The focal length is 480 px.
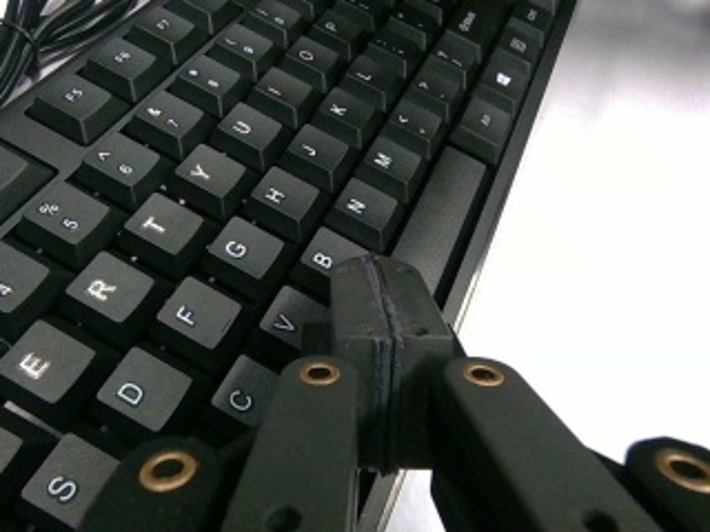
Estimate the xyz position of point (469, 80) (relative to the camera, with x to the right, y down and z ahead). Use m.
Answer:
(0.039, -0.064, 0.167)

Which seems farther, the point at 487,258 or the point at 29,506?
the point at 487,258

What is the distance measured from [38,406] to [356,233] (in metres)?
0.077

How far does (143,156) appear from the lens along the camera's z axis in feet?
0.378

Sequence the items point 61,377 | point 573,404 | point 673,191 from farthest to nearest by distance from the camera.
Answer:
point 673,191 → point 573,404 → point 61,377

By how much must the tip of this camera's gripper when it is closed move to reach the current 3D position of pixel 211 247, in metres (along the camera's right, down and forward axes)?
(-0.037, -0.011, -0.004)

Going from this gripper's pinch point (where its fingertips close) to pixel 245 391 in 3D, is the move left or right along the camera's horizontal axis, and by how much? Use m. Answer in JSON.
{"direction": "left", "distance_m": 0.026}

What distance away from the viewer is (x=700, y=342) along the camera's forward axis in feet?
0.502

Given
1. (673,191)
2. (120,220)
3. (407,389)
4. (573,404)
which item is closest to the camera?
(407,389)

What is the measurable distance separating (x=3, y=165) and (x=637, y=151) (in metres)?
0.213

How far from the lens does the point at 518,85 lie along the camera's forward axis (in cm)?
16.9

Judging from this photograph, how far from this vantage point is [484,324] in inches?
5.45

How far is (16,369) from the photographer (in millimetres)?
86

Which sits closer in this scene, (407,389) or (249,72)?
(407,389)

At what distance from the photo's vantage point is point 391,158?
0.137 m

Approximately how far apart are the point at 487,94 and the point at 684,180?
9.2 centimetres

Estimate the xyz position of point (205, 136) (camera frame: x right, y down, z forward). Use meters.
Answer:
(-0.041, -0.035, 0.128)

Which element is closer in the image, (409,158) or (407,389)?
(407,389)

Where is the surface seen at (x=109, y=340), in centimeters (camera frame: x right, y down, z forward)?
(-5.1, 1.5, 9.6)

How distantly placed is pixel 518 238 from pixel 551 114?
0.068 metres

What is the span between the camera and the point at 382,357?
2.40 inches

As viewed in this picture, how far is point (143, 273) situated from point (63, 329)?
19 millimetres

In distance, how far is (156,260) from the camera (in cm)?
10.6

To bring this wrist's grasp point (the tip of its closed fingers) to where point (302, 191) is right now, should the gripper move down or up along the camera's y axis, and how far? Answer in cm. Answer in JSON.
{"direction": "up", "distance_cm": 2.5}

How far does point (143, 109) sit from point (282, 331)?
71mm

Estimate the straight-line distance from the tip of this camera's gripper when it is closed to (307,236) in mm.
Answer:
23

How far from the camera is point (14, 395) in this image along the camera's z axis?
0.086m
